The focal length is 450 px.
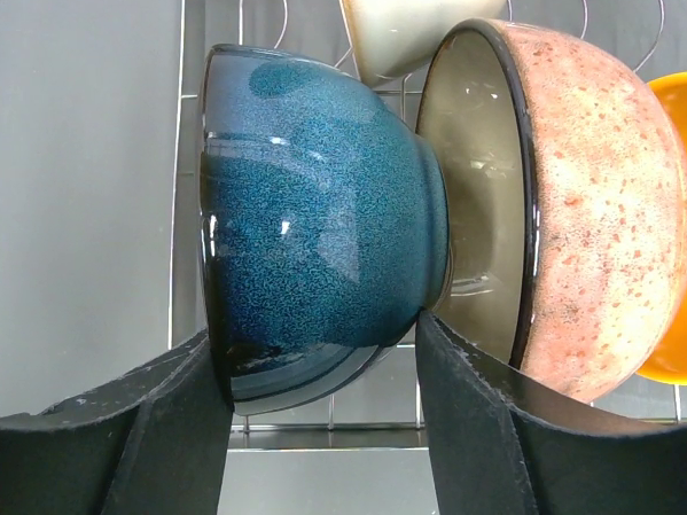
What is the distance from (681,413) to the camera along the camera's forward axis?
0.239m

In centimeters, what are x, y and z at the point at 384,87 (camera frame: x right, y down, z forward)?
(2.5, -10.1, 26.6)

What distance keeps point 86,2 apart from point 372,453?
0.323 meters

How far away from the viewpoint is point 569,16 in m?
0.271

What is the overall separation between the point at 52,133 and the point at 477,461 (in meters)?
0.297

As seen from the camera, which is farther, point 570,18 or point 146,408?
point 570,18

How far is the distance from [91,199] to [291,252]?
0.691ft

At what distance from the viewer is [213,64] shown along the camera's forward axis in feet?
0.375

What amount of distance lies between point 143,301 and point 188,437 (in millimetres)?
186

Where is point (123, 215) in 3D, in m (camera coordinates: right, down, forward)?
(-0.129, -0.025, 0.260)

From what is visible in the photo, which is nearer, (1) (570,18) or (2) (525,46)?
(2) (525,46)

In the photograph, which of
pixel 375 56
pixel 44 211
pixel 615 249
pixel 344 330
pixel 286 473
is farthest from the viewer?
pixel 44 211

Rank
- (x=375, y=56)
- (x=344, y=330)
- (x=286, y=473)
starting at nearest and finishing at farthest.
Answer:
(x=344, y=330) → (x=375, y=56) → (x=286, y=473)

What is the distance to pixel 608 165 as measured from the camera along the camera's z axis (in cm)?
9.5

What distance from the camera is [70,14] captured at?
28.0 cm

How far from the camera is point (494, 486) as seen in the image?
73mm

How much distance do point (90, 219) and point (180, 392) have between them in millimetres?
218

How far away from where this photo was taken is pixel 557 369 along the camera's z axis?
0.104 metres

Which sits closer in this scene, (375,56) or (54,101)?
(375,56)

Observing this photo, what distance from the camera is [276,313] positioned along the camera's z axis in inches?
4.18

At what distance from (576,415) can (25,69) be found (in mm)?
342

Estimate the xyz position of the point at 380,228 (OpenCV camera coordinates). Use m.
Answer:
(0.010, -0.007, 0.117)

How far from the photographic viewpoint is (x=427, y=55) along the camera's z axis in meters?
0.158
